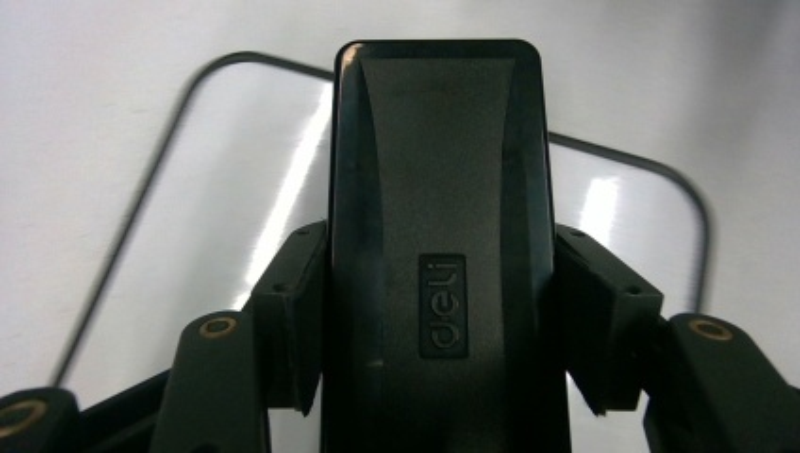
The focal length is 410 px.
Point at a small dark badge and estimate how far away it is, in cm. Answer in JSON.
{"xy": [442, 268], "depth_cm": 7.8}
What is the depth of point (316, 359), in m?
0.074
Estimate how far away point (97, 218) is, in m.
0.127
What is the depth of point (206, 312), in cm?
11.7
